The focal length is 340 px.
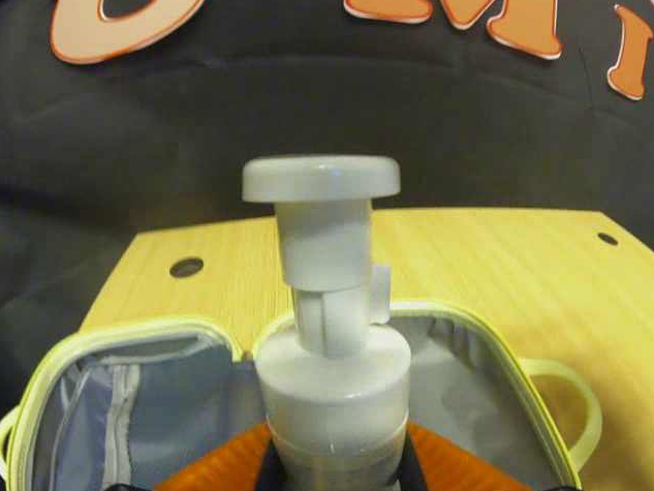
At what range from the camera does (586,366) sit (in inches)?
11.45

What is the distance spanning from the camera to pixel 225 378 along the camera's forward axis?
262 millimetres

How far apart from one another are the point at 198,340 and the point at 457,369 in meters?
0.26

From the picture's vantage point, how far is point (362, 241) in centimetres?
8.2

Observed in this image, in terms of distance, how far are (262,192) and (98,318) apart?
1.554 feet

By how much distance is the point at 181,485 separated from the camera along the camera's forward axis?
2.75 inches

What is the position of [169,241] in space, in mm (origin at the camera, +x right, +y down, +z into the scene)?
(-303, -17, 590)

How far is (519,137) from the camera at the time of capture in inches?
20.29

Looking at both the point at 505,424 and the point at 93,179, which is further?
the point at 93,179

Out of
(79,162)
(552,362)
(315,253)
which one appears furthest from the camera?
(79,162)

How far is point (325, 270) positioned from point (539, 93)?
0.62m

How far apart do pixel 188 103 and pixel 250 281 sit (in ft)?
1.06

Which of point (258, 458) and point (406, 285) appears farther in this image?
point (406, 285)

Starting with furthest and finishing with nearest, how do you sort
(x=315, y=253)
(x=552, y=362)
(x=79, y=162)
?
(x=79, y=162) > (x=552, y=362) > (x=315, y=253)

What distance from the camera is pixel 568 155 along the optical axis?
0.53m

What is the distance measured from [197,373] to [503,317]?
37.8 centimetres

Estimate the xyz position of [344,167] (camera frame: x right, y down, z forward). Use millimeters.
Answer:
(4, -20, 73)

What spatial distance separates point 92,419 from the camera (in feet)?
0.72

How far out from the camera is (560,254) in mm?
510

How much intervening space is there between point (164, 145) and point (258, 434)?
500 millimetres

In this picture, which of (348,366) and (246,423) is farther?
(246,423)

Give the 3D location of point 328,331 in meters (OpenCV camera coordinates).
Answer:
(0.000, 0.026, 0.086)

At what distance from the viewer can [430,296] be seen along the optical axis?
1.422ft
